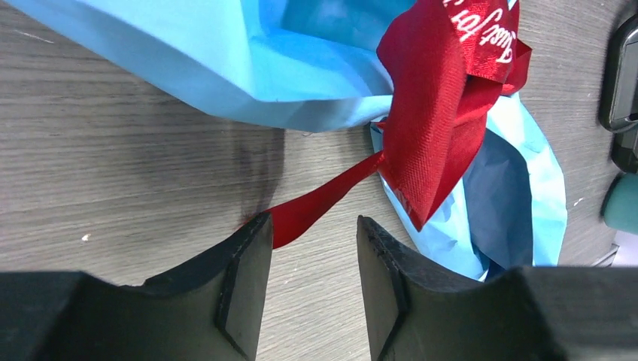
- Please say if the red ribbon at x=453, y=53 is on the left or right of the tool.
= right
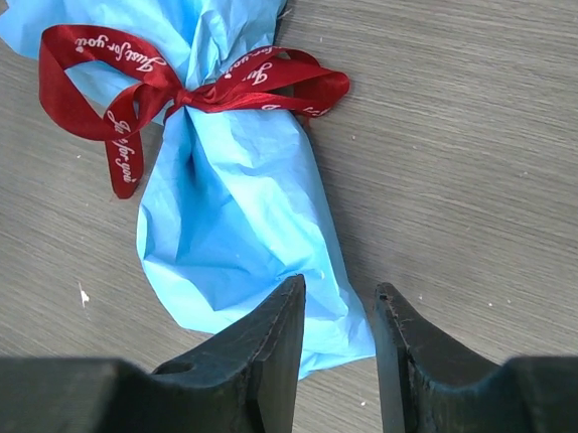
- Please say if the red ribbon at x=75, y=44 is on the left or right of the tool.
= left
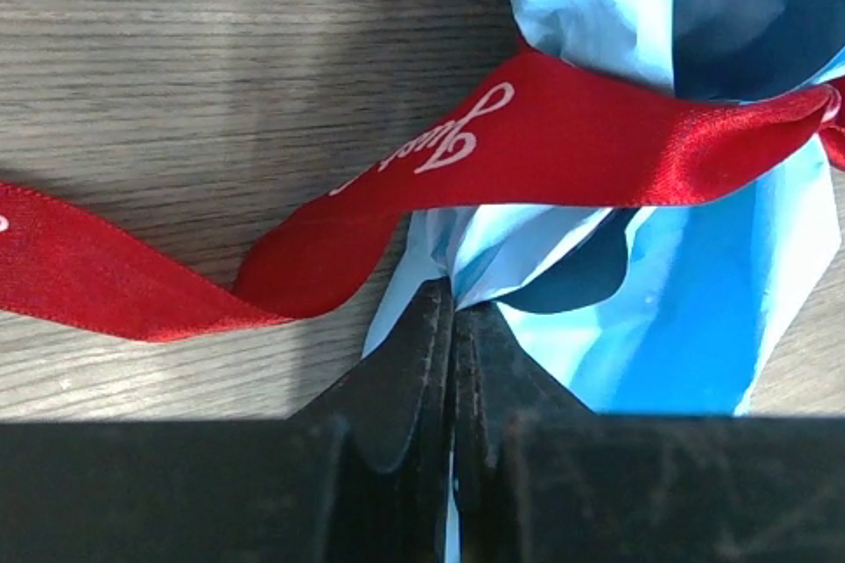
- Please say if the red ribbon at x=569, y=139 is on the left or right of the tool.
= right
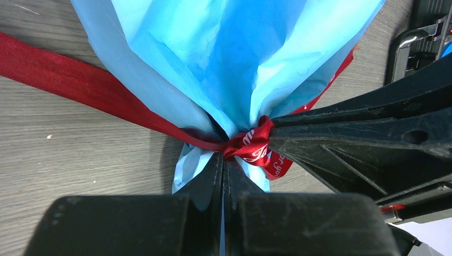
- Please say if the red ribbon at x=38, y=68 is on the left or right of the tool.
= left
